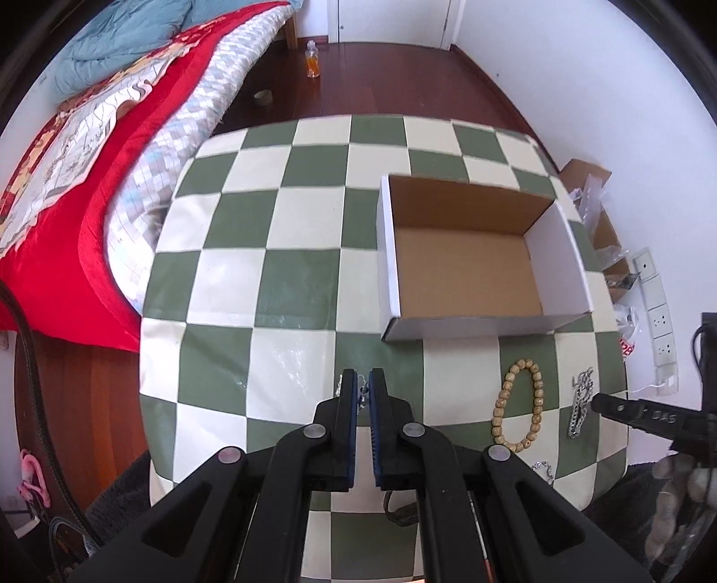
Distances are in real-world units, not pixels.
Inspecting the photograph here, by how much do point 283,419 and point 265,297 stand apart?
10.9 cm

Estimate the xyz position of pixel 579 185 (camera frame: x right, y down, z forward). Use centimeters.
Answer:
(71.0, -38.6, 61.8)

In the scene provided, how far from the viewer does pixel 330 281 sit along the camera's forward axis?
9.72 inches

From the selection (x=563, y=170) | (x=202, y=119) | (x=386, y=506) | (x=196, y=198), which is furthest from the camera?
(x=563, y=170)

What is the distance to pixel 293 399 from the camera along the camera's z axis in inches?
8.40

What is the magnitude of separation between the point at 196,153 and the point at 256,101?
1040mm

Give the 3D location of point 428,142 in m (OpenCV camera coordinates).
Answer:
(0.091, -0.217, 0.315)

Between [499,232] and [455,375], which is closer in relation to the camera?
[455,375]

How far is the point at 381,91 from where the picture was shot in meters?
1.051

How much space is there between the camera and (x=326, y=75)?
1107mm

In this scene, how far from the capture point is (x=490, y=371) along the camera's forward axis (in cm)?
22.4

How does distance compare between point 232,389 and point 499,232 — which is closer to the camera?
point 232,389

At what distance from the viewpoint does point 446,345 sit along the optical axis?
23.1cm

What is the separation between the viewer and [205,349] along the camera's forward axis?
0.730 feet

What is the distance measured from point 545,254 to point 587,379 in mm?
149

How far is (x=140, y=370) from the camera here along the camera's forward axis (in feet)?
0.691

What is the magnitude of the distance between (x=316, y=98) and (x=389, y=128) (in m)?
1.024

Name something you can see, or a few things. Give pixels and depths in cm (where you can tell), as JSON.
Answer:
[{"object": "open cardboard box", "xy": [466, 269], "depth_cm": 25.5}, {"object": "wall socket strip", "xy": [657, 310]}, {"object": "red cover", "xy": [67, 246]}, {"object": "thin silver necklace", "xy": [361, 395]}, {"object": "wooden bead bracelet", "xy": [518, 411]}, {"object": "checked table", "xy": [269, 278], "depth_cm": 24.6}]
